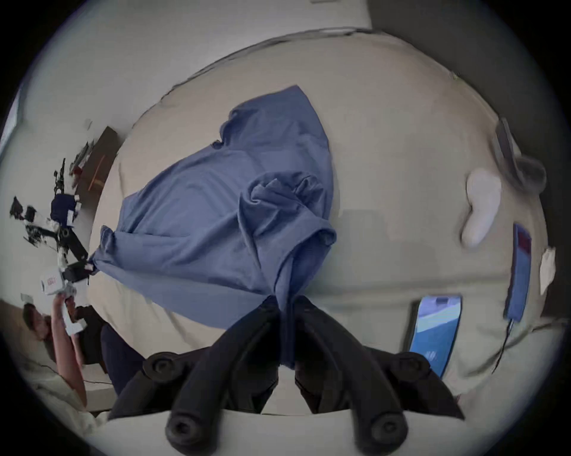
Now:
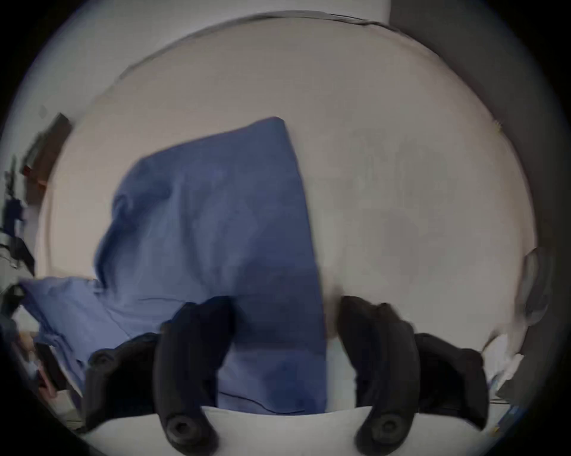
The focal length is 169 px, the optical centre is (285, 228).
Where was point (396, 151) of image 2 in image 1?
[348, 92]
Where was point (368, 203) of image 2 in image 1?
[336, 105]
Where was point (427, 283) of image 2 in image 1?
[369, 121]
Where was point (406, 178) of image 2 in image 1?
[352, 98]
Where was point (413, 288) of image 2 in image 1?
[361, 123]
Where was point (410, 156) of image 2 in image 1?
[355, 92]
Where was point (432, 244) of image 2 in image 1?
[368, 112]
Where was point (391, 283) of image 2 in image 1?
[350, 121]
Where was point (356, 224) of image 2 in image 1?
[333, 110]
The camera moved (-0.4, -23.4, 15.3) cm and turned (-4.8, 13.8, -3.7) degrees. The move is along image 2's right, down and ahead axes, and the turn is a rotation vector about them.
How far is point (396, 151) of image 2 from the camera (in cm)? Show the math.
Match in image 1: (348, 92)
Lens distortion: too large to triangulate
Depth ≈ 10.8 cm
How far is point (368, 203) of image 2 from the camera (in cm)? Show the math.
Match in image 1: (336, 105)
Lens distortion: too large to triangulate
Depth ≈ 10.2 cm
